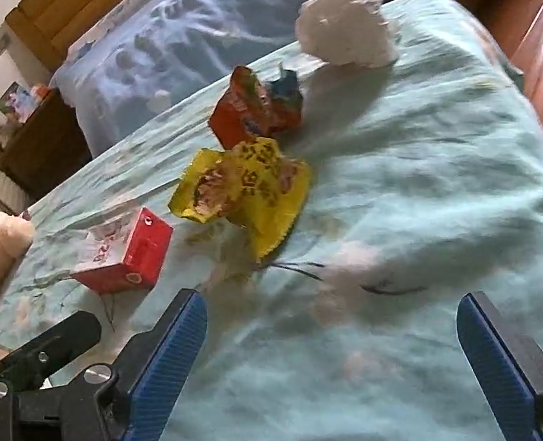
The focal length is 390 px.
Question: So how far away from us is pixel x=16, y=44 in this picture, in cm?
Answer: about 191.1 centimeters

Question: More than 370 centimeters between the camera and pixel x=74, y=3? Write 1 for yes and 0 for no.
Answer: 0

Question: I need the actual distance from pixel x=204, y=83 to pixel x=241, y=32, not the on-screen one. (Unit: cm)
Answer: about 10.3 centimeters

